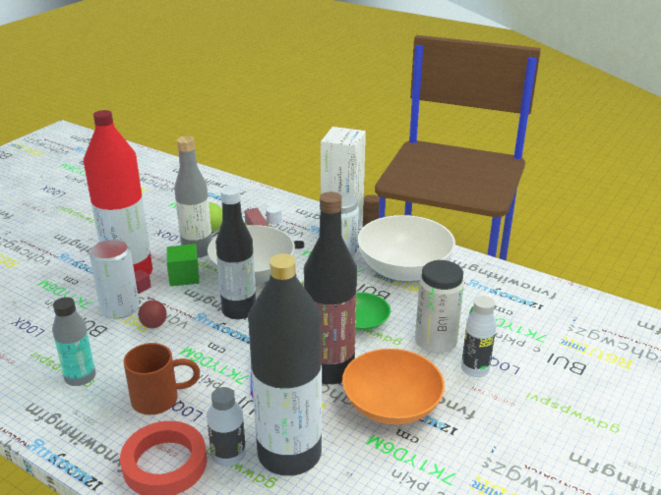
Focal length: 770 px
Q: I want to know how far the bowl at (404, 246) is from the camera.
A) 1.46 meters
B) 2.51 meters
C) 0.85 meters
A: A
Q: As seen in the photo, which lies farther from the camera: the surface at (343, 180) or the mug at (157, 384)?
A) the surface at (343, 180)
B) the mug at (157, 384)
A: A
Q: farther from camera: the bottle at (116, 191) or the surface at (281, 213)?
A) the bottle at (116, 191)
B) the surface at (281, 213)
A: B
Q: Can you tell how far the surface at (110, 211) is from the camera?
A) 4.50 meters
B) 8.41 meters
C) 2.41 meters
D) 1.29 meters
A: D
Q: Find the distance between the jar at (439, 305) and the camera.
A) 1.17 meters
B) 2.01 meters
A: A
Q: Need the farther of the surface at (209, 174) and the surface at (451, 329) from the camera.
A) the surface at (451, 329)
B) the surface at (209, 174)
A: B
Q: Work out how far the surface at (362, 136) is from the camera's viewpoint.
A) 0.14 meters
B) 1.44 meters
C) 0.30 meters
D) 0.66 meters
A: B
